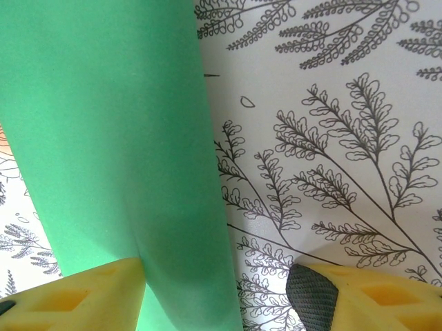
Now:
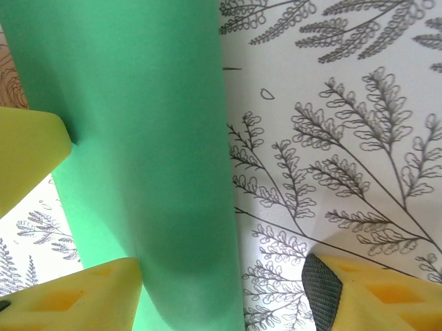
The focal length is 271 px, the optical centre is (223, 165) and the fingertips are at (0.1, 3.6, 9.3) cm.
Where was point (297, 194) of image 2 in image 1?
[282, 205]
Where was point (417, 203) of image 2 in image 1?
[406, 214]
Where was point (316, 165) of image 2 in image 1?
[301, 175]
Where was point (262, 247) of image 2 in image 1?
[248, 260]
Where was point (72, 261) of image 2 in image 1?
[52, 275]
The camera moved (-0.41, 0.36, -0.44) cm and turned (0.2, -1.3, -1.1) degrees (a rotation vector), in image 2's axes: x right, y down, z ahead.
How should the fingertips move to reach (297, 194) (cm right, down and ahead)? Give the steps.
In image 1: (282, 205)
Lens distortion: small
Corrected for the turn = (282, 205) rotated by (-0.2, 1.3, 1.1) degrees = (288, 207)
Shift in y = 207 - 194 = 13 px
Pixels from centre = 207 - 165 = 42 px
Depth = (focal length × move down - pixels from centre × move ahead) / shift = (271 × 0.36 - 42 × (-0.44)) / 13 = (97.56 - (-18.48)) / 13 = 116.04 / 13 = 8.9 cm
Right of the camera = (x - centre x) × depth / focal length = (297 - 223) × 8.9 / 271 = 2.4 cm
Down from the camera = (y - centre y) × depth / focal length = (194 - 165) × 8.9 / 271 = 1.0 cm
Offset = (right, down, depth) - fingertips = (2.4, 1.0, 8.9) - (0.1, 3.6, 9.3) = (2.3, -2.6, -0.4) cm
Would closing now pinch that exact spot? no
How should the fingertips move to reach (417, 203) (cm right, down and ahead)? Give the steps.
In image 1: (406, 214)
Lens distortion: small
Corrected for the turn = (406, 214) rotated by (-0.2, 1.3, 1.1) degrees = (414, 219)
Shift in y = 219 - 203 = 16 px
Pixels from centre = 219 - 165 = 54 px
Depth = (focal length × move down - pixels from centre × move ahead) / shift = (271 × 0.36 - 54 × (-0.44)) / 16 = (97.56 - (-23.76)) / 16 = 121.32 / 16 = 7.6 cm
Right of the camera = (x - centre x) × depth / focal length = (417 - 223) × 7.6 / 271 = 5.4 cm
Down from the camera = (y - centre y) × depth / focal length = (203 - 165) × 7.6 / 271 = 1.1 cm
Offset = (right, down, depth) - fingertips = (5.4, 1.1, 7.6) - (0.1, 3.6, 9.3) = (5.3, -2.5, -1.7) cm
Would closing now pinch that exact spot? no
